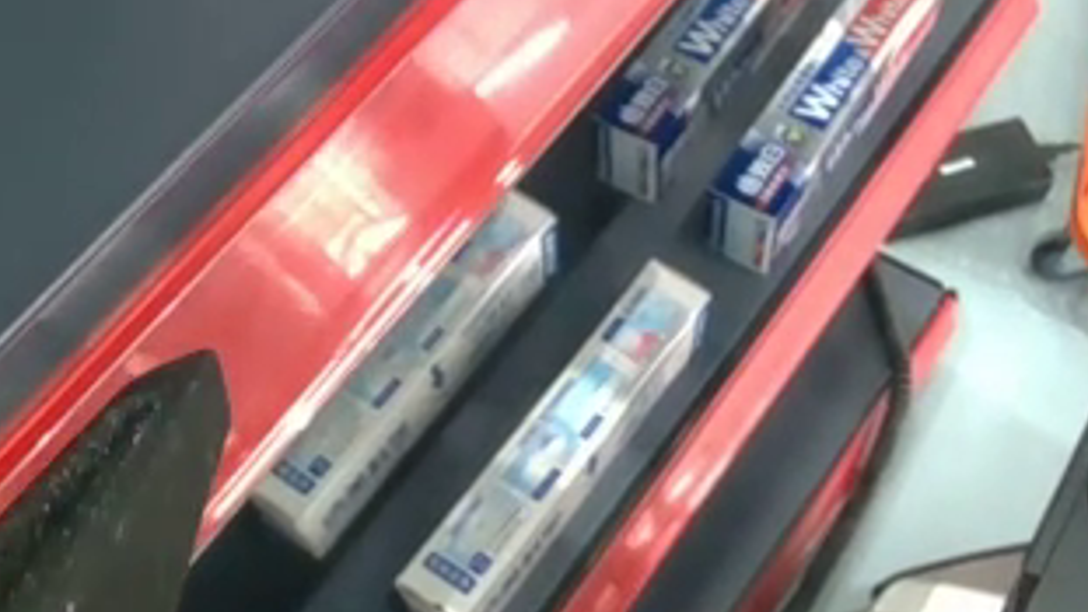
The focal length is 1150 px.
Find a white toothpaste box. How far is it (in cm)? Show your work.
Pixel: (460, 582)
Endpoints: (521, 425), (594, 480)
Span in pixels = √((594 - 521)² + (480 - 425)²) = 91 px
Actual span ≈ 4.8 cm
Depth = focal length · actual span / span in pixels = 1150 · 4.8 / 91 = 60.7 cm
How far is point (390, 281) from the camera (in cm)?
22.6
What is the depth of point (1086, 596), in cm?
33.7
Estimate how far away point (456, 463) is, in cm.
64.8
